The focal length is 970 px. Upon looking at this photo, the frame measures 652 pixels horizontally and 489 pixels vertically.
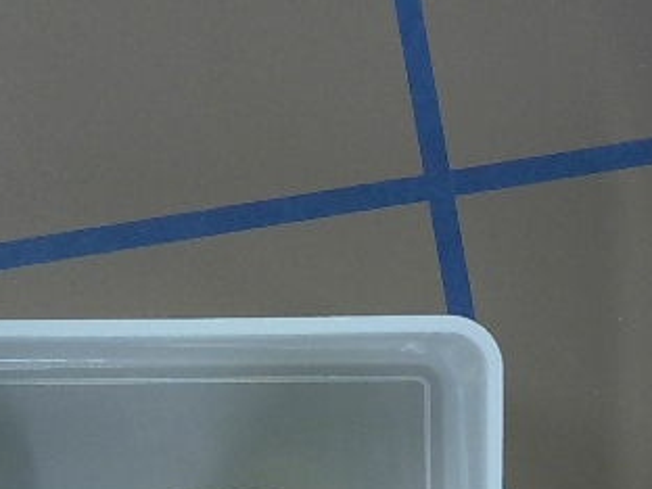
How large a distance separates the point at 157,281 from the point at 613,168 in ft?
0.577

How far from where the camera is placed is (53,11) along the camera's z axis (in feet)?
1.272

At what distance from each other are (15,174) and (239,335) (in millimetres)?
154

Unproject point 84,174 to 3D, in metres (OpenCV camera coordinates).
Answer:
(-0.089, -0.025, 0.378)

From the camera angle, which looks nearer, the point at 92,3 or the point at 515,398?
the point at 515,398

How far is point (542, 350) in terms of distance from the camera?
1.166ft

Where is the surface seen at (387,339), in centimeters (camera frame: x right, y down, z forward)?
(1.8, 2.8, 28.1)

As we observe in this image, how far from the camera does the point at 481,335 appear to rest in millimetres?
259

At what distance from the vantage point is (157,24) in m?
0.384

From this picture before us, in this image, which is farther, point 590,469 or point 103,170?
point 103,170

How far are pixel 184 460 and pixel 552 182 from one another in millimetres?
172

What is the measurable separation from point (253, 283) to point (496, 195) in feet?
0.317

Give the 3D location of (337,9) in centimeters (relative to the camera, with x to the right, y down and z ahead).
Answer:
(0.5, -8.8, 38.0)

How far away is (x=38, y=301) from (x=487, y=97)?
0.604 feet

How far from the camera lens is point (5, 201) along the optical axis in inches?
14.91

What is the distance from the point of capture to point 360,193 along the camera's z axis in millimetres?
369

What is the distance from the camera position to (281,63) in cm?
37.9

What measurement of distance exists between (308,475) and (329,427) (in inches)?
0.76

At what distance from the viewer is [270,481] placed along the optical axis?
13.98 inches

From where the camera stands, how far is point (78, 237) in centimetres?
37.5

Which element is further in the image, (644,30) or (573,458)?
(644,30)
